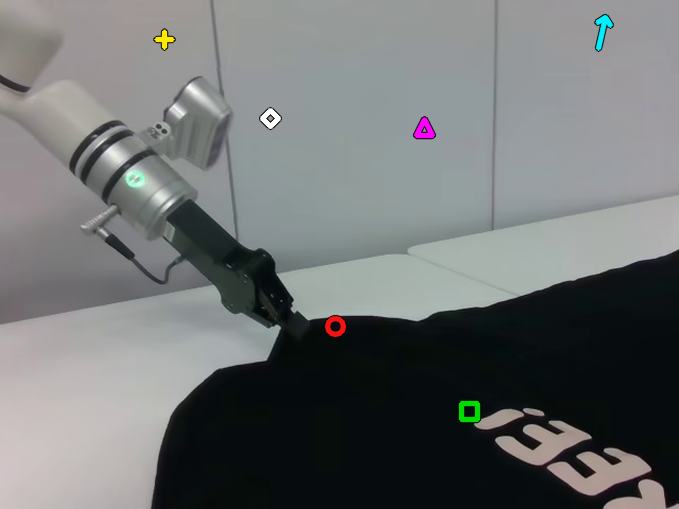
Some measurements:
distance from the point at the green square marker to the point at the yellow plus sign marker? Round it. Approximately 57 cm.
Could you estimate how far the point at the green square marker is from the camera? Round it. Depth: 43 cm.
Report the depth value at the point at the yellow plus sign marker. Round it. That's 76 cm.
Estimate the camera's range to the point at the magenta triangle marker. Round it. Around 91 cm.
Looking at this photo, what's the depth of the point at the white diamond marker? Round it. That's 83 cm.
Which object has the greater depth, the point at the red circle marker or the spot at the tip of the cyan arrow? It's the spot at the tip of the cyan arrow.
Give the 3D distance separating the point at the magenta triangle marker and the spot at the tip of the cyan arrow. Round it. Roughly 34 cm.
